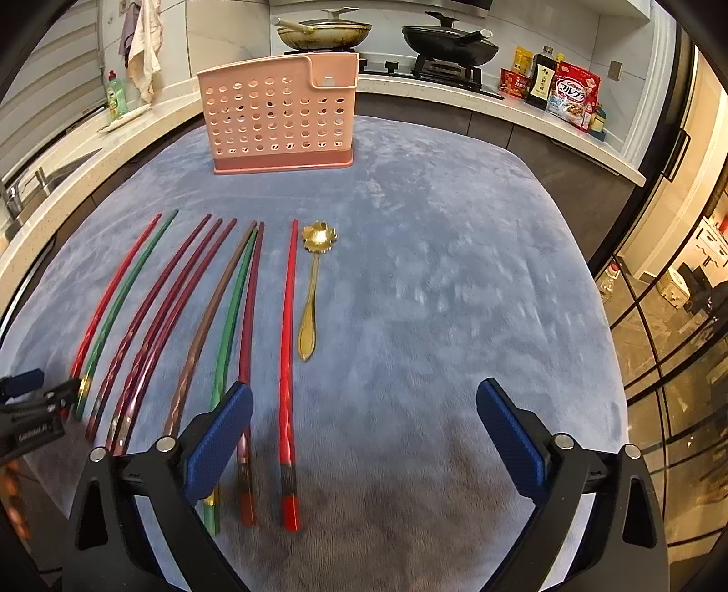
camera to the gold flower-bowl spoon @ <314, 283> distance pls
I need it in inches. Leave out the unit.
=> 8.2
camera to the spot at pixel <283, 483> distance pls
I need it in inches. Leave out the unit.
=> 4.9
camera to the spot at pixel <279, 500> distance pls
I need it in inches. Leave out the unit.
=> 4.8
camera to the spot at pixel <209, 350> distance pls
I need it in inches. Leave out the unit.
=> 6.7
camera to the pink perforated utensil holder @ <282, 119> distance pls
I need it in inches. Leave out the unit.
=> 10.1
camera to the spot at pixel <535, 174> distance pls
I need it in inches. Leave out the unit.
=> 25.9
